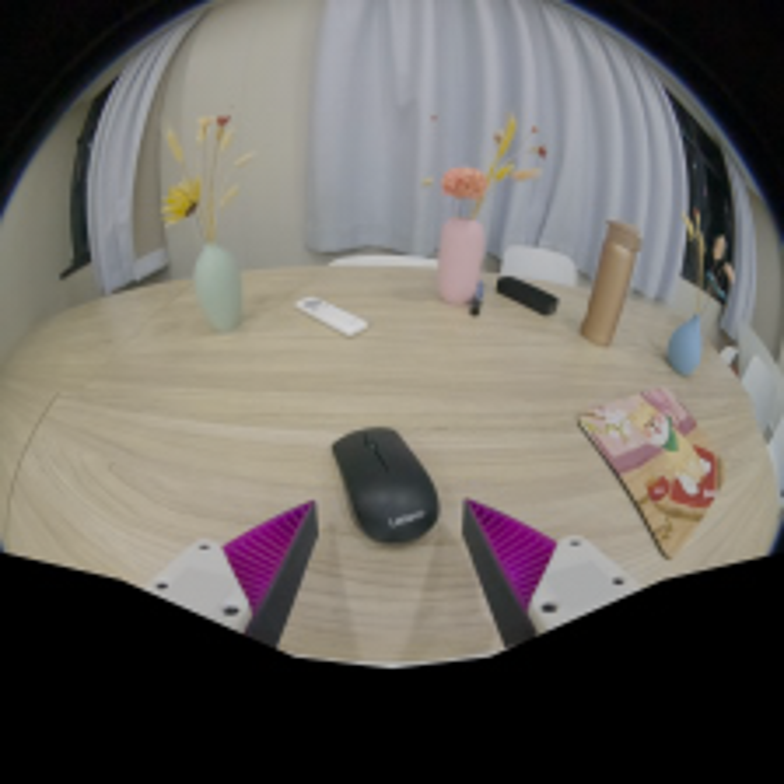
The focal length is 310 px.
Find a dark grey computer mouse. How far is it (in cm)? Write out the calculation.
Pixel: (383, 481)
Endpoints: (348, 498), (424, 473)
Apparent span = √((424 - 348)² + (498 - 473)²) = 80 px
Real span ≈ 5.5 cm
Distance = focal length × real span / apparent span = 310 × 5.5 / 80 = 21.3 cm
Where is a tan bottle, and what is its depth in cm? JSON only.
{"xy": [610, 288], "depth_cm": 36.7}
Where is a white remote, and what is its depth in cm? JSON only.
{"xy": [330, 316], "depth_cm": 43.2}
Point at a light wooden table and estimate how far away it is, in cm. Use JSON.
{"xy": [211, 439], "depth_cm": 25.4}
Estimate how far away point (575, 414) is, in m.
0.301
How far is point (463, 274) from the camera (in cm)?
45.9
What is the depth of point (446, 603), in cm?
15.9
